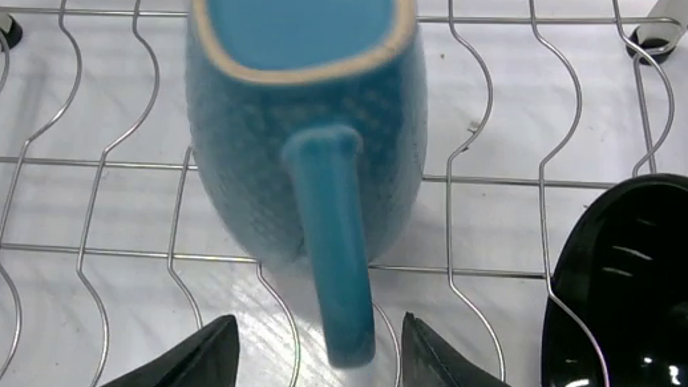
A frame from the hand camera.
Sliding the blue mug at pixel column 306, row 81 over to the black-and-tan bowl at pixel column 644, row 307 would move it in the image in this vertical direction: down.
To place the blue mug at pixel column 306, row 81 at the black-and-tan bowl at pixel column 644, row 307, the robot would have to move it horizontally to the right in the image.
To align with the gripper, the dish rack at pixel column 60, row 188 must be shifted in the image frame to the right.
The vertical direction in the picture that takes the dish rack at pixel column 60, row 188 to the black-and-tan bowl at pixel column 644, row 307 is down.
